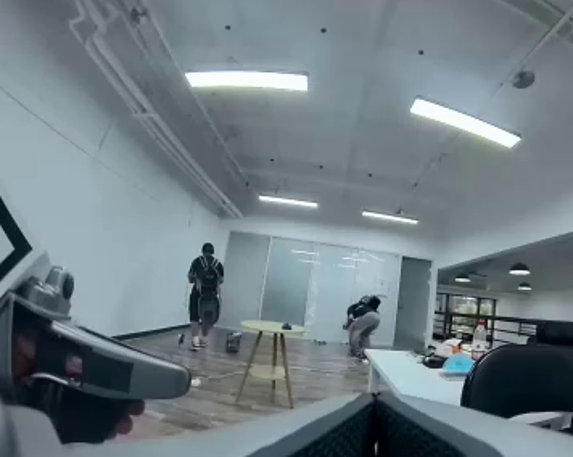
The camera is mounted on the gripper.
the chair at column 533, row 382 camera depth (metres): 0.32
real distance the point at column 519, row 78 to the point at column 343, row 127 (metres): 2.89
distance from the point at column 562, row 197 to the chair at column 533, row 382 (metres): 3.55
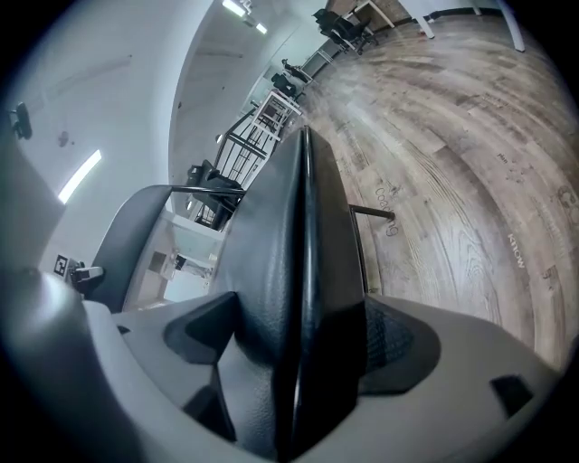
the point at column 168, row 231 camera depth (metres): 0.66
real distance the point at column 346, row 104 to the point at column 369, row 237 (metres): 1.30
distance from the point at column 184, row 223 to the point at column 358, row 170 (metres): 0.96
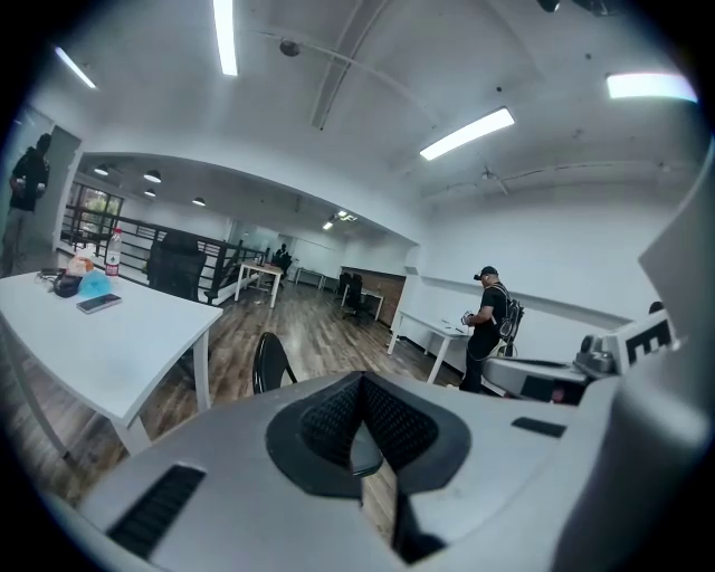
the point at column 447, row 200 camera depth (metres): 3.27
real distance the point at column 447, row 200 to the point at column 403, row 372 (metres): 3.56
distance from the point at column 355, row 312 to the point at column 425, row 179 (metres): 3.51
